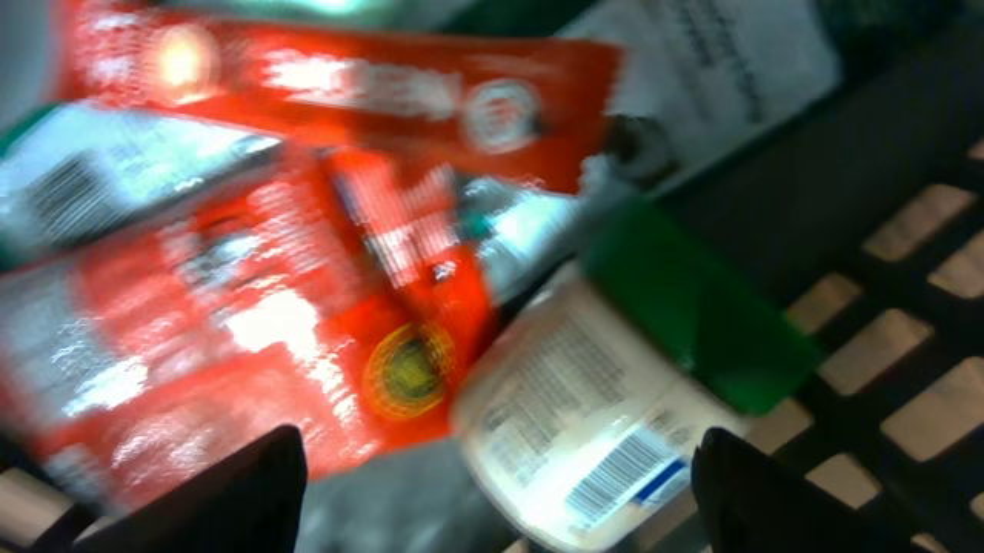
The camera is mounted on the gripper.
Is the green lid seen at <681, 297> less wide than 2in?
yes
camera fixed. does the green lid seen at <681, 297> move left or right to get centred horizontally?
left
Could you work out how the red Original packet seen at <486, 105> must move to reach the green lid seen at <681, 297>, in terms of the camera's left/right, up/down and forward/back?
1.7in right, 1.6in down, 0.3in forward
